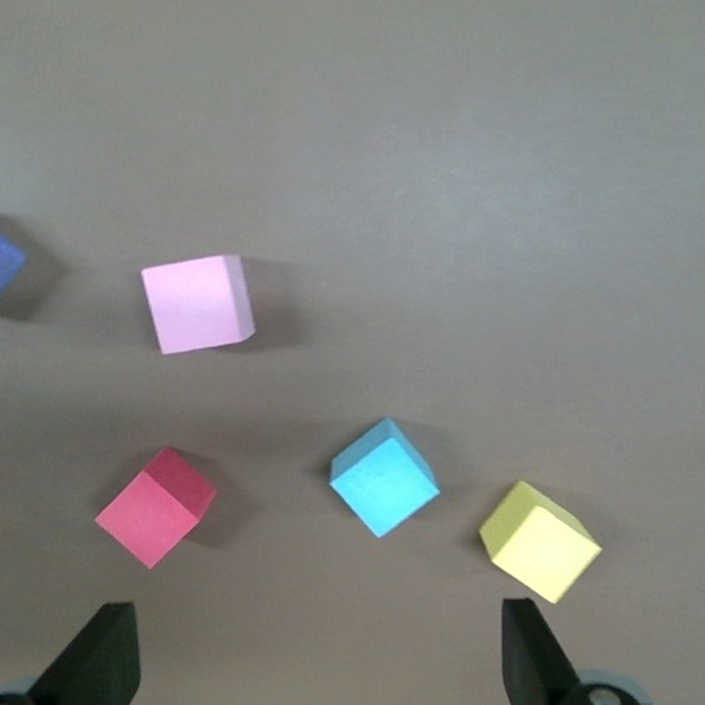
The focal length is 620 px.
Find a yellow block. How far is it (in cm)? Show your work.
Position in the image: (537, 542)
Opposite edges: (496, 509), (577, 576)
Size in pixels = √((577 − 496)² + (576 − 509)²) = 105 px
Actual size ≈ 8.2 cm
Distance from the camera = focal length × actual size / size in pixels = 620 × 8.2 / 105 = 48.4 cm
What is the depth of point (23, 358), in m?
0.51
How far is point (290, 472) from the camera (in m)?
0.53
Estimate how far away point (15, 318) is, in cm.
50.2
